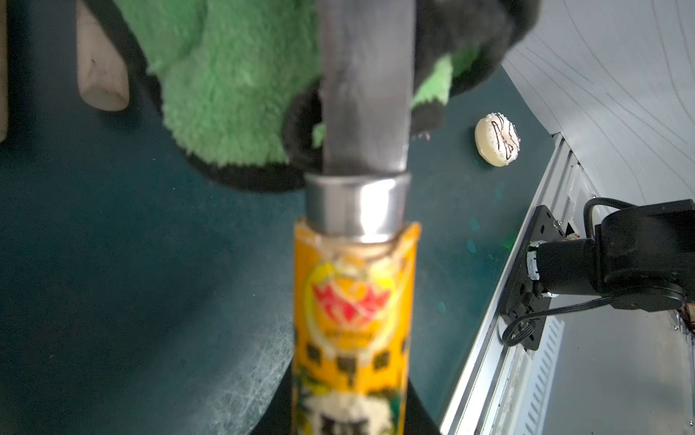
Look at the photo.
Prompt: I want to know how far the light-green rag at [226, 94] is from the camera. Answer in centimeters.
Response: 5.8

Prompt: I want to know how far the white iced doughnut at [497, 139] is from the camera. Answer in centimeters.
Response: 32.1

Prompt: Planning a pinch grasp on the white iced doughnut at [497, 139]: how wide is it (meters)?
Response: 0.061

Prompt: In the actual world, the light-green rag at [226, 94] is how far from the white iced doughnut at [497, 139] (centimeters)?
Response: 35.5

